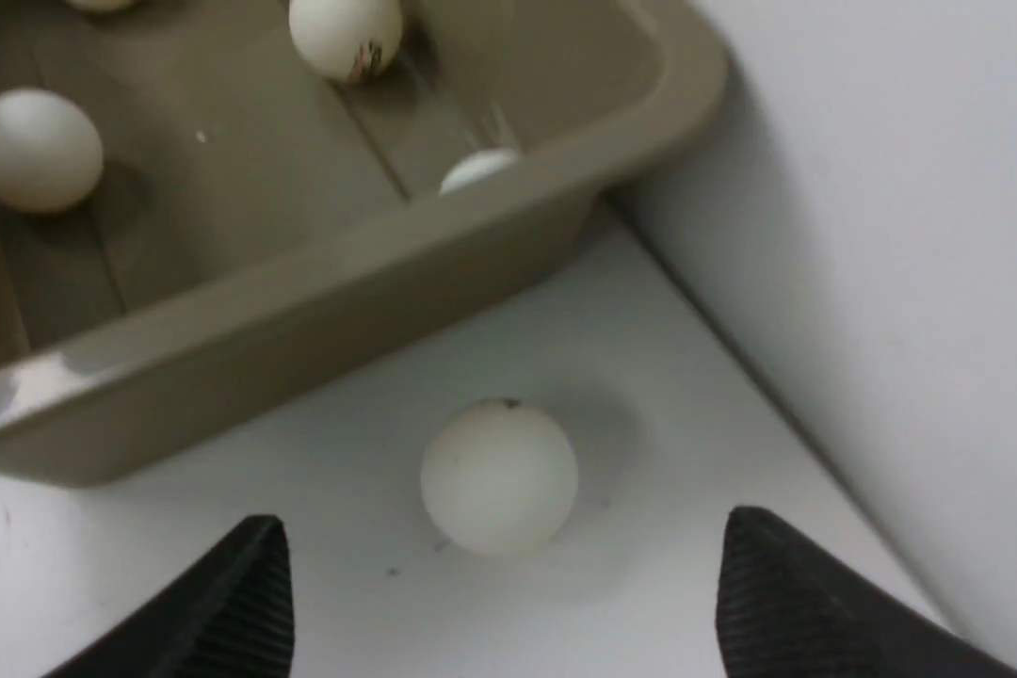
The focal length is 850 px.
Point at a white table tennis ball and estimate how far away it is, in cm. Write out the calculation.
Pixel: (501, 469)
Edge pixels: (446, 534), (556, 424)
Size in pixels = √((556 - 446)² + (534 - 424)²) = 156 px
Actual size ≈ 3.8 cm
Depth = focal length · actual size / size in pixels = 850 · 3.8 / 156 = 20.7 cm
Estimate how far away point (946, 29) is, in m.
0.149
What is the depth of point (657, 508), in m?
0.232
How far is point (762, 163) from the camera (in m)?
0.215
